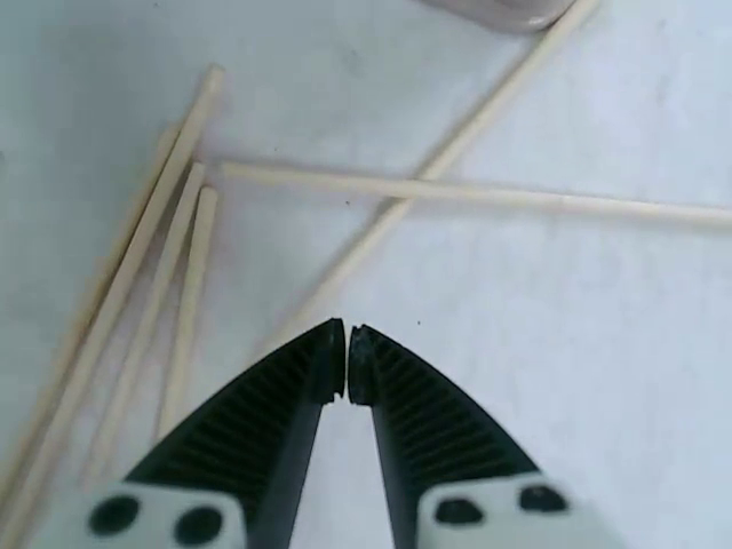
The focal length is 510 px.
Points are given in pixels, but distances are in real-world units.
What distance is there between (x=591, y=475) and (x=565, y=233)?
0.076 meters

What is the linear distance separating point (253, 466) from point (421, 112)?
0.120 meters

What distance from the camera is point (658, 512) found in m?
0.161

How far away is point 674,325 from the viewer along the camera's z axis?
16.2 centimetres

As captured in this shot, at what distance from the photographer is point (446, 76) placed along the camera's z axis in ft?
0.539

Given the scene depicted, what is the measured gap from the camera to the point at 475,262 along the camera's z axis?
16.3 centimetres

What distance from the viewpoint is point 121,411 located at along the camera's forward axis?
16.6 cm

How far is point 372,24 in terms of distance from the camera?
0.541 ft

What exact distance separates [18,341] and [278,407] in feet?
0.387

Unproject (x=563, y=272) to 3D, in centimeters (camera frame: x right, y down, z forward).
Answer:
(5.9, -0.1, 16.3)

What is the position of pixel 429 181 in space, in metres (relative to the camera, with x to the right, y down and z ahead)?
(0.017, -0.030, 0.164)

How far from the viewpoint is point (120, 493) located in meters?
0.074

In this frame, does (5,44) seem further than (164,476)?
Yes

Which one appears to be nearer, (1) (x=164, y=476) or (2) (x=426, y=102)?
(1) (x=164, y=476)

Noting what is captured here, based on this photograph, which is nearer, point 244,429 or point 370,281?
point 244,429

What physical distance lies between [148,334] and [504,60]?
0.143 m

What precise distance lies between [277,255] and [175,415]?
6.1 centimetres

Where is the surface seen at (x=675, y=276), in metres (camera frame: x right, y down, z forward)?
(0.093, 0.000, 0.162)

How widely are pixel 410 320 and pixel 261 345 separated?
0.048m

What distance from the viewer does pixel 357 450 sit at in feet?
0.536

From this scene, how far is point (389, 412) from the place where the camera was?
3.91 inches
